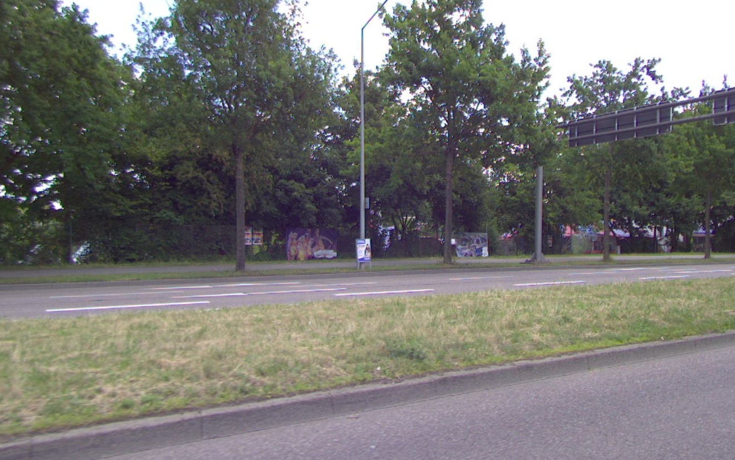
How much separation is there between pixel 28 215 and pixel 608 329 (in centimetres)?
2275

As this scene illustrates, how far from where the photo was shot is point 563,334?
249 inches

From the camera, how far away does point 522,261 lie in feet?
82.3

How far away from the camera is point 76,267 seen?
19.5 meters

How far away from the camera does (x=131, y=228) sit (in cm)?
2373

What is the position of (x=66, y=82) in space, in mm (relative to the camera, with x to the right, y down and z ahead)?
(-9726, -4569, 17593)

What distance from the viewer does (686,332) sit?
688 centimetres

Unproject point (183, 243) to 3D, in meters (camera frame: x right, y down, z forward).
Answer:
(-8.53, 0.58, 25.41)

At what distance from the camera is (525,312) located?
7484mm

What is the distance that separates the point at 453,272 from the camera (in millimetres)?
19565

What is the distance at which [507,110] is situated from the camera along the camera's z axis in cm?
2131

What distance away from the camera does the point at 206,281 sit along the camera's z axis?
16.0m

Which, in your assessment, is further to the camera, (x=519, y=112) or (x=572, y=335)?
(x=519, y=112)

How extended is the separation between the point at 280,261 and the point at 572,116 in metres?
18.9

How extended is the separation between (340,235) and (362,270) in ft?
39.1

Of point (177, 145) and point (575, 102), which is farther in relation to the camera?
point (575, 102)

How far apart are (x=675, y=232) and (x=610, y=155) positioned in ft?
104

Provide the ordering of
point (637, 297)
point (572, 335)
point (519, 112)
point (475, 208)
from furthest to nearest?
point (475, 208) > point (519, 112) > point (637, 297) > point (572, 335)

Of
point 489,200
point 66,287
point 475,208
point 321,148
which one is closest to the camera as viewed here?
point 66,287

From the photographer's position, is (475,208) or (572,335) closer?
(572,335)

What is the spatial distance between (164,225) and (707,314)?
891 inches

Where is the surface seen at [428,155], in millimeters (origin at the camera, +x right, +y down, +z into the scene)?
(2965, -3507, 27016)

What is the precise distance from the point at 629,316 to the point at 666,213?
46.6 m
